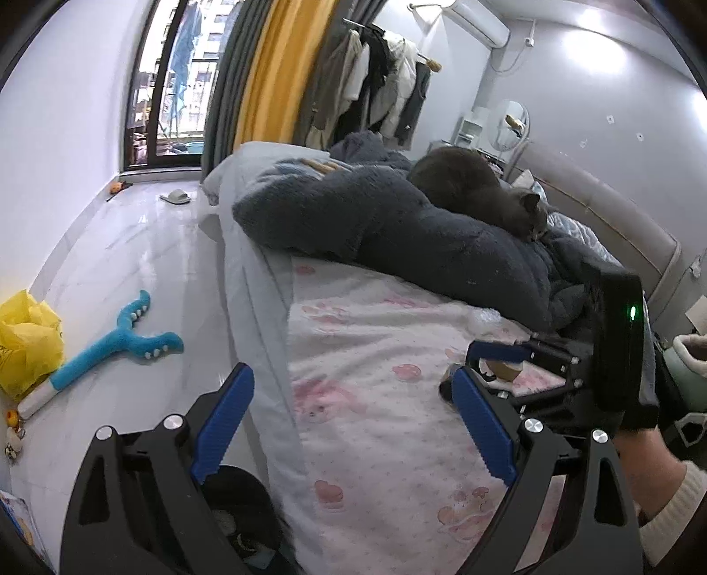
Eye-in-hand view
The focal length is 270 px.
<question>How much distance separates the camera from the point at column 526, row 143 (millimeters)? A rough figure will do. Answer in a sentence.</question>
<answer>The distance from the camera to the point at column 526, row 143 is 1640 millimeters.</answer>
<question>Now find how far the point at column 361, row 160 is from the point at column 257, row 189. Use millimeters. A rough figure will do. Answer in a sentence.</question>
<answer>The direct distance between the point at column 257, row 189 and the point at column 361, row 160 works out to 393 millimeters.</answer>
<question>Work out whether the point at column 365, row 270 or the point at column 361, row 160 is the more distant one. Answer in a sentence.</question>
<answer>Between the point at column 365, row 270 and the point at column 361, row 160, the greater distance from the camera belongs to the point at column 361, row 160.</answer>
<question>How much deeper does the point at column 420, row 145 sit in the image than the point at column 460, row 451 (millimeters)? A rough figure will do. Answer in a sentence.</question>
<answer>Seen from the camera, the point at column 420, row 145 lies further off than the point at column 460, row 451 by about 2042 millimeters.</answer>
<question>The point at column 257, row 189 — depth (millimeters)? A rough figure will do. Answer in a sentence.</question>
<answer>The distance between the lens and the point at column 257, row 189 is 330 millimeters.</answer>
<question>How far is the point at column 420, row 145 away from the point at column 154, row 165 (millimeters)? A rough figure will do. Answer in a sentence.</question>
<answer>Measured in 3D, the distance from the point at column 420, row 145 to the point at column 154, row 165 is 2324 millimeters.</answer>
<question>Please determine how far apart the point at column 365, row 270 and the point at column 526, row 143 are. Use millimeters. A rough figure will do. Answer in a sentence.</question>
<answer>Taking depth into account, the point at column 365, row 270 and the point at column 526, row 143 are 2245 millimeters apart.</answer>
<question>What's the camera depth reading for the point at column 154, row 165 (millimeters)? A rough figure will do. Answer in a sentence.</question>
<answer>The point at column 154, row 165 is at a depth of 1522 millimeters.</answer>
